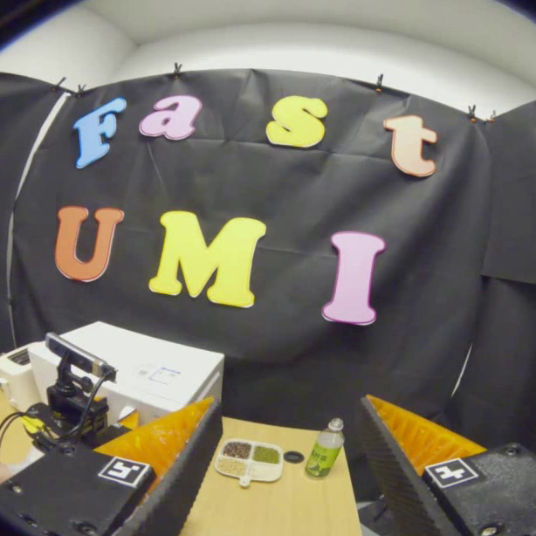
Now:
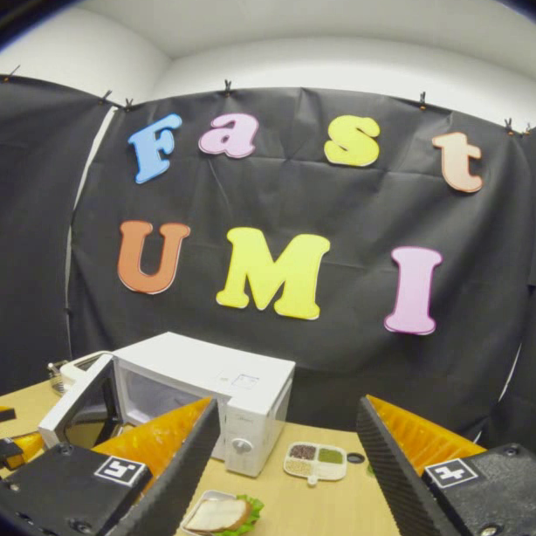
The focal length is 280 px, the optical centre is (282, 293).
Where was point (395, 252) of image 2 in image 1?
[334, 237]
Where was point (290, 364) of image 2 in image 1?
[217, 356]
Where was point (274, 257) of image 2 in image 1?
[207, 242]
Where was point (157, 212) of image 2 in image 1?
[93, 197]
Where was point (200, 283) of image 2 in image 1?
[133, 269]
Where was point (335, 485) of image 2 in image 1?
[270, 486]
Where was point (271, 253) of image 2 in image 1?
[205, 238]
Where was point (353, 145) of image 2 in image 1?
[298, 126]
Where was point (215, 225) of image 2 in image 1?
[149, 209]
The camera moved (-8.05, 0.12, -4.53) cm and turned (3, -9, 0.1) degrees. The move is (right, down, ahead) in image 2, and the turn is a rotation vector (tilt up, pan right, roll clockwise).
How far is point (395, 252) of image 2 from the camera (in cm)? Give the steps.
In image 1: (334, 237)
Lens distortion: too large to triangulate
Estimated depth ≈ 86.0 cm
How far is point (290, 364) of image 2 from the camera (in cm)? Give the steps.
In image 1: (217, 356)
Lens distortion: too large to triangulate
Estimated depth ≈ 76.9 cm
